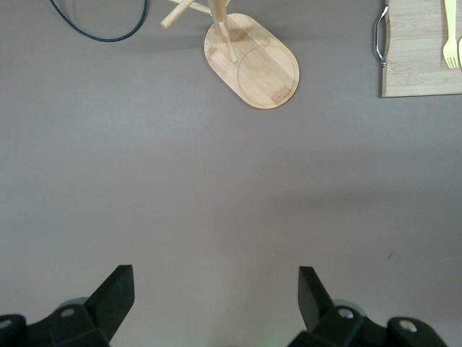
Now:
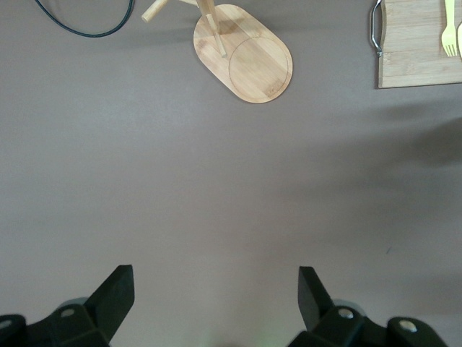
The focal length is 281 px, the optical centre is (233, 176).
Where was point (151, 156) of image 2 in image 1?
[159, 158]
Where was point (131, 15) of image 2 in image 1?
[145, 22]
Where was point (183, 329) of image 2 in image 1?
[185, 330]
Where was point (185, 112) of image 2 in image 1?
[194, 116]
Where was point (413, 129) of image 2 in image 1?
[415, 138]
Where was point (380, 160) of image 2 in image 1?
[383, 167]
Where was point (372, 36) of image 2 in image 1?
[377, 47]
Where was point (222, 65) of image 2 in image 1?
[231, 71]
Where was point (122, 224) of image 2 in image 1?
[128, 224]
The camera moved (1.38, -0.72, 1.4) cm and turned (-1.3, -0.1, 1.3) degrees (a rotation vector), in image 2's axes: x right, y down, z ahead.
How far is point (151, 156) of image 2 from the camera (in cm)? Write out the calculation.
Same point in image 1: (159, 158)
Lens distortion: small
Corrected for the turn = (159, 158) rotated by (1.3, 0.1, -1.3) degrees = (159, 153)
Disparity in x = 159 − 151 = 8 px, too small to triangulate
Estimated depth ≈ 61.4 cm
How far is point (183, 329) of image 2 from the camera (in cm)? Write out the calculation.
Same point in image 1: (185, 330)
Lens distortion: small
Corrected for the turn = (185, 330) rotated by (1.3, 0.1, -1.3) degrees = (189, 323)
Disparity in x = 189 − 183 = 6 px, too small to triangulate
Estimated depth ≈ 69.2 cm
